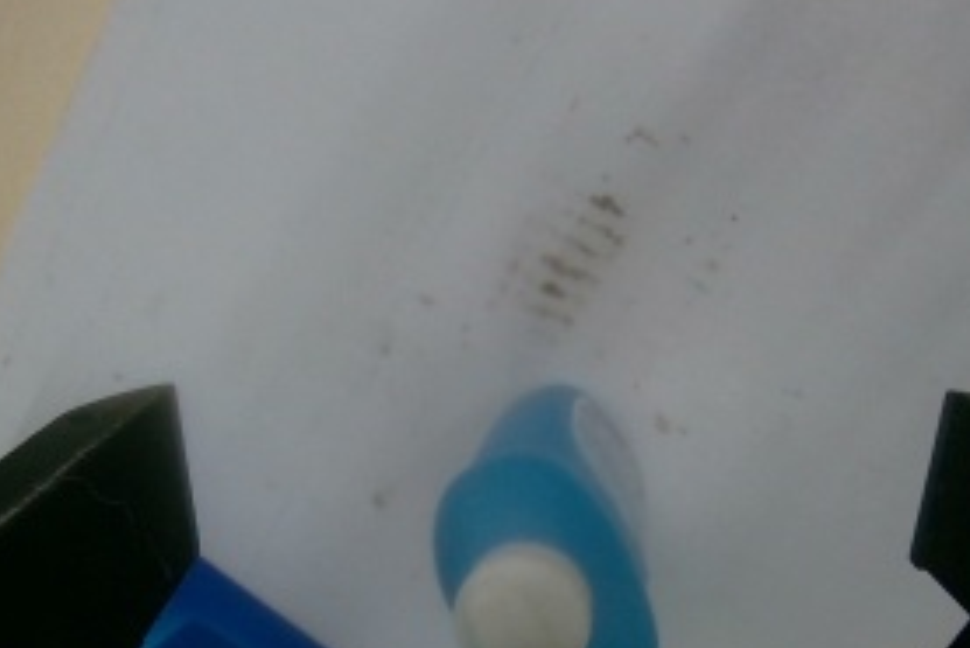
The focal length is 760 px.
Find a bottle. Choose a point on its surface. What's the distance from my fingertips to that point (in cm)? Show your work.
Where the fingertips would meet: pixel (541, 439), depth: about 11.4 cm
Bottle: pixel (541, 506), depth: about 20.1 cm
Forward = object depth - fingertip depth = 20.1 - 11.4 = 8.7 cm
Right of the fingertips: about 0.7 cm
Down from the fingertips: about 2.3 cm
Straight-line distance = sqrt(forward^2 + right^2 + down^2) = sqrt(8.7^2 + 0.7^2 + 2.3^2) = 9.0 cm
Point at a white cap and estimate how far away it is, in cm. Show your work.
Pixel: (523, 611)
Edge pixels: (456, 616), (590, 616)
Size in the image = 590 - 456 = 134 px
Physical size: about 3.1 cm
Depth = focal length * physical size / size in the image = 760 * 3.1 / 134 = 17.6 cm
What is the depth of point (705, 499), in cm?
35.4
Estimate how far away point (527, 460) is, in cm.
21.2
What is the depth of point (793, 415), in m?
0.342
